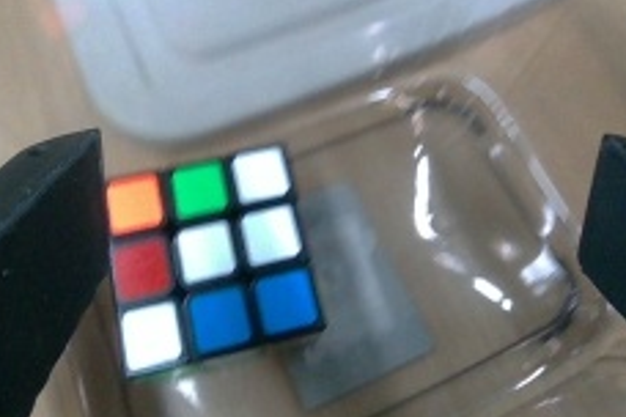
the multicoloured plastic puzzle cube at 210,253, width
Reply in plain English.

A grasp on the multicoloured plastic puzzle cube at 210,253 requires a jaw opening of about 5.4 centimeters.

